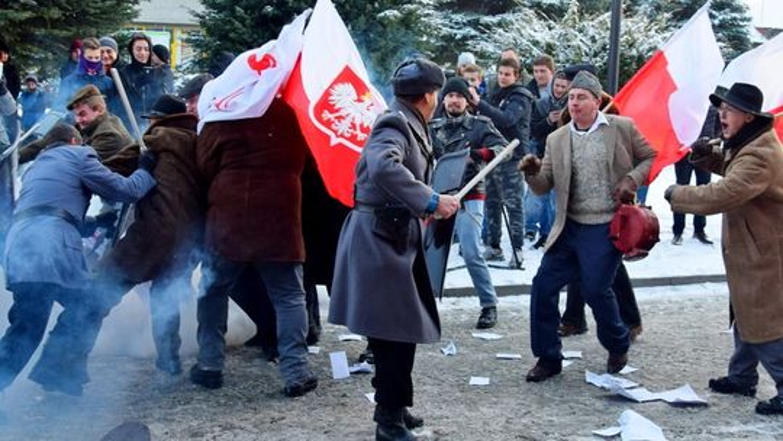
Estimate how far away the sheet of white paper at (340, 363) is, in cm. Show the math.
Opposite edges: (337, 351), (341, 379)
True span ≈ 18.4 cm
Apparent span = √((341 - 337)² + (379 - 351)²) = 28 px
Focal length ≈ 950 px
Depth = focal length · true span / apparent span = 950 · 18.4 / 28 = 624.3 cm
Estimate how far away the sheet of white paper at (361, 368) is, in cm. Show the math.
Opposite edges: (348, 368), (373, 367)
True span ≈ 16.6 cm
Apparent span = √((373 - 348)² + (368 - 367)²) = 25 px
Depth = focal length · true span / apparent span = 950 · 16.6 / 25 = 630.8 cm
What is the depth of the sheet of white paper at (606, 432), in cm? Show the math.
Opposite edges: (592, 434), (621, 428)
True span ≈ 15.4 cm
Apparent span = √((621 - 592)² + (434 - 428)²) = 30 px
Depth = focal length · true span / apparent span = 950 · 15.4 / 30 = 487.7 cm
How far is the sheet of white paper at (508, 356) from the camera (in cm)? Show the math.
Opposite edges: (495, 355), (522, 357)
True span ≈ 18.8 cm
Apparent span = √((522 - 495)² + (357 - 355)²) = 27 px
Depth = focal length · true span / apparent span = 950 · 18.8 / 27 = 661.5 cm
